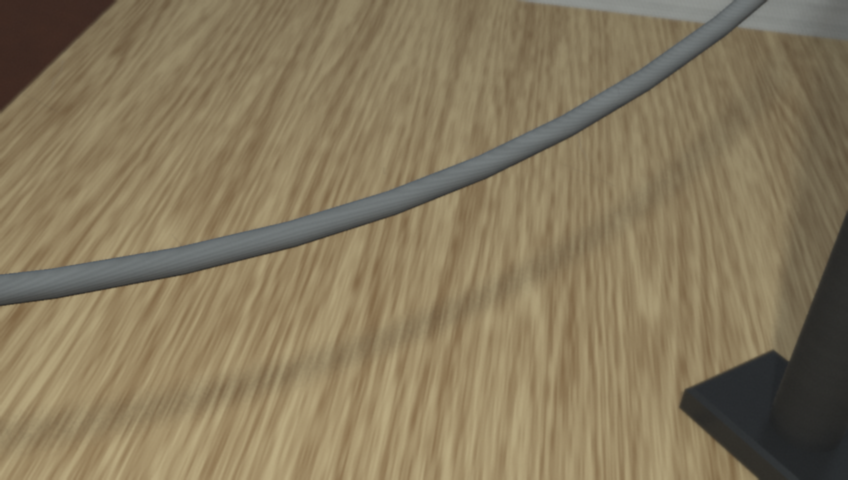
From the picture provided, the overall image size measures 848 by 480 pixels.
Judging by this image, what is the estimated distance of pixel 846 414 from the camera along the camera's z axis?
0.386 meters

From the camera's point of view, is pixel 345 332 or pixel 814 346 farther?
pixel 345 332

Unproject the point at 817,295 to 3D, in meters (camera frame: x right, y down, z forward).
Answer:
(0.147, 0.021, 0.371)

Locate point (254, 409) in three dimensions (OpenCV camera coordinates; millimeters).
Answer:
(-70, 70, 413)

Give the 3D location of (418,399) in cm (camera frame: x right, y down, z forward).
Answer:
(-0.2, 6.8, 42.5)

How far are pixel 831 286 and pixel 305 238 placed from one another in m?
0.236

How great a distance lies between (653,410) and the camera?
430 millimetres

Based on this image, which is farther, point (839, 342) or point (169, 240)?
point (169, 240)

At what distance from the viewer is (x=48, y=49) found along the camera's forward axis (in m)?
2.170

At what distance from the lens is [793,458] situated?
0.393 m

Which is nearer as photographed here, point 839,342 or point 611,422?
point 839,342

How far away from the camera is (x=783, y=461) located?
39.1 centimetres

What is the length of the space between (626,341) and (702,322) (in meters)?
0.044

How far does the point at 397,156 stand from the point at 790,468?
11.49 inches

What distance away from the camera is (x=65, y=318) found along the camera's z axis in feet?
1.477

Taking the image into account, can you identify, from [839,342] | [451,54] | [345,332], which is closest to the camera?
[839,342]

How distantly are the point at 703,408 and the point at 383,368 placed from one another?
0.451ft

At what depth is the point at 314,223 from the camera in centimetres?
20.1

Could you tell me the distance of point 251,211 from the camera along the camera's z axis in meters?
0.531

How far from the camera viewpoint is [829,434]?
1.281ft

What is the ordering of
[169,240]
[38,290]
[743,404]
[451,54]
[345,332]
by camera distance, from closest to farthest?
[38,290] < [743,404] < [345,332] < [169,240] < [451,54]

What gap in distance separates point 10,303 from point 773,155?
1.783 ft

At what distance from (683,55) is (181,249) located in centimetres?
12.6
